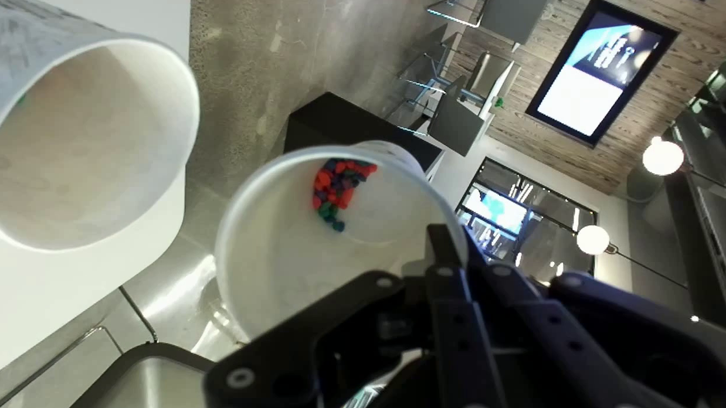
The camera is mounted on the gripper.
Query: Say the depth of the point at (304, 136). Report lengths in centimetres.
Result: 203.2 cm
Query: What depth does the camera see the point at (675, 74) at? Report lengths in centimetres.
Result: 349.1 cm
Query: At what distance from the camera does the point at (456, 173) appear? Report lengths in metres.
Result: 3.946 m
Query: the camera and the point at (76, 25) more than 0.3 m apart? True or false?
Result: false
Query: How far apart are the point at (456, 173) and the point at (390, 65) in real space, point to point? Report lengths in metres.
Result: 1.436 m
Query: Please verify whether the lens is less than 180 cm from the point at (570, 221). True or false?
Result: false
